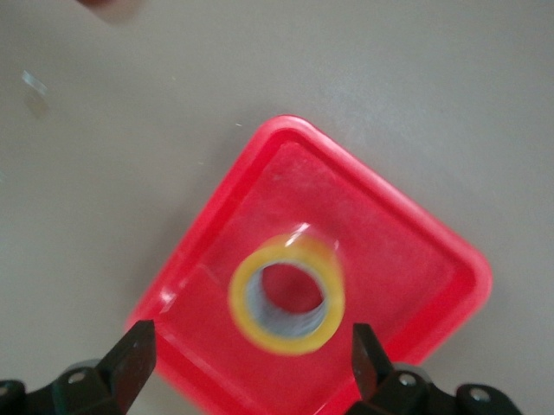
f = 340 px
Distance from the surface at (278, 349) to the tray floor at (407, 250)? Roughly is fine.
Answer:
16 cm
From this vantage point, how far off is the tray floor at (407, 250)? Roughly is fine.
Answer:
34 cm
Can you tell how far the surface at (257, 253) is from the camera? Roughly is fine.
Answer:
32 cm
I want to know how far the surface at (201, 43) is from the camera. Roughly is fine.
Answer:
35 cm
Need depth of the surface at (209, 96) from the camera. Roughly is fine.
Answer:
36 cm
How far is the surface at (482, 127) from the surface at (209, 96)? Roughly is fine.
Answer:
27 cm
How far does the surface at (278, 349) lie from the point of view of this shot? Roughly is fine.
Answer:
33 cm
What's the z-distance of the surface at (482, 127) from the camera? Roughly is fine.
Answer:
31 cm
